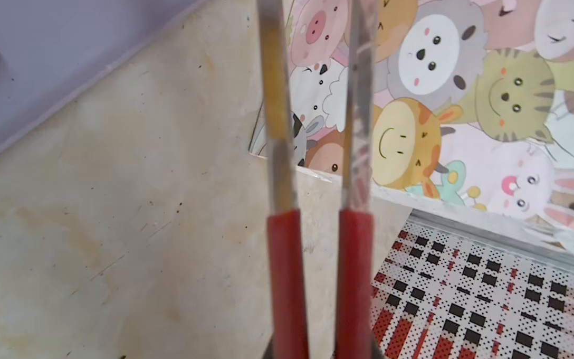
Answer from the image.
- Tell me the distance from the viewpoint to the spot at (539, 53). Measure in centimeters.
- 18.3 cm.
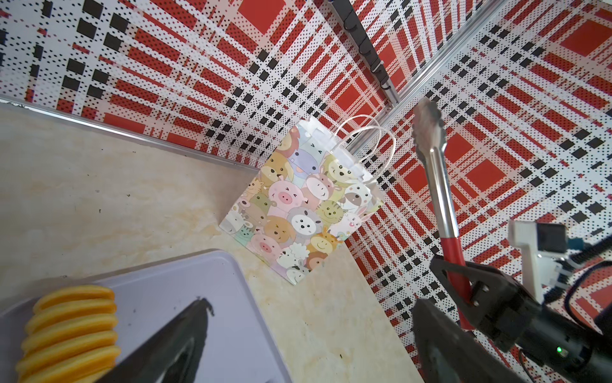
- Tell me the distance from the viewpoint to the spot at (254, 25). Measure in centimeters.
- 43.3 cm.
